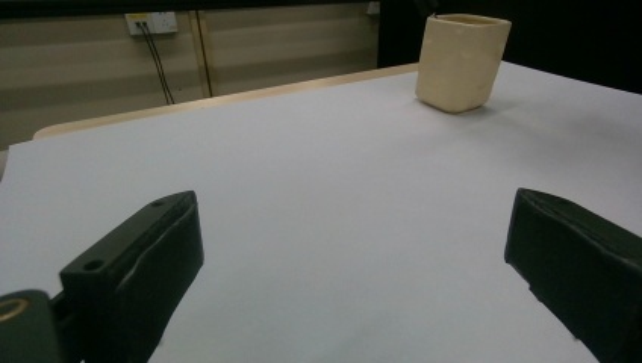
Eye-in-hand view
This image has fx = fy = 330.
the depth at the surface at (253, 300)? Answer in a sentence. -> Seen from the camera, the surface at (253, 300) lies at a depth of 8 inches.
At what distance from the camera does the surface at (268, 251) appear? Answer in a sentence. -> From the lens, the surface at (268, 251) is about 9 inches away.
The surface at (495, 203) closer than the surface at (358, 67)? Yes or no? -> Yes.
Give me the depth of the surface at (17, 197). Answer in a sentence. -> The surface at (17, 197) lies at roughly 11 inches from the camera.
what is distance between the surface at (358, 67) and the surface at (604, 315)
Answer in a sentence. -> A straight line from the surface at (358, 67) to the surface at (604, 315) would be 77 inches long.
